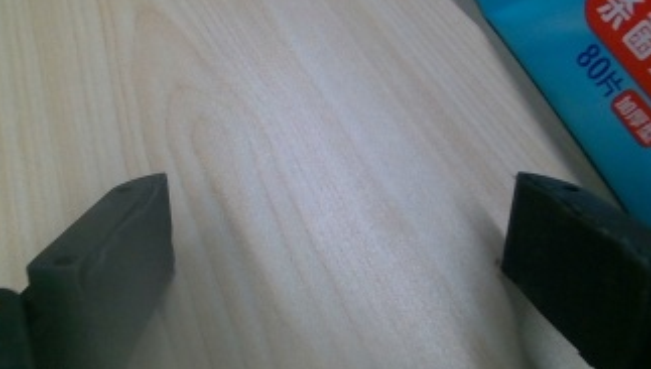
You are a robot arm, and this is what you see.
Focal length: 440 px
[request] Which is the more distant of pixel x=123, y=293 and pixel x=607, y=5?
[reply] pixel x=607, y=5
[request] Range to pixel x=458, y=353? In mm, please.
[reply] 96 mm
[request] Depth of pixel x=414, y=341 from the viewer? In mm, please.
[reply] 96 mm
